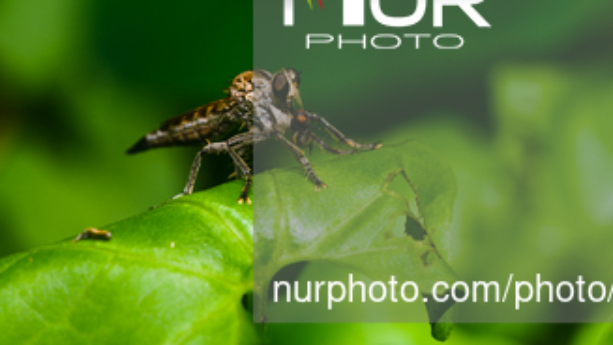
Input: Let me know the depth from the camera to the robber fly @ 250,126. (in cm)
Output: About 9.8 cm.
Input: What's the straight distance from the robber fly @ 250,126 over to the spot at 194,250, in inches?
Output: Just about 0.8 in.
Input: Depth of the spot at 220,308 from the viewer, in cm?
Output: Close to 7.8 cm.
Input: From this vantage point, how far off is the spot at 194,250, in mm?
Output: Looks like 81 mm.
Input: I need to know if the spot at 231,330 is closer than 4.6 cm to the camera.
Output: No.
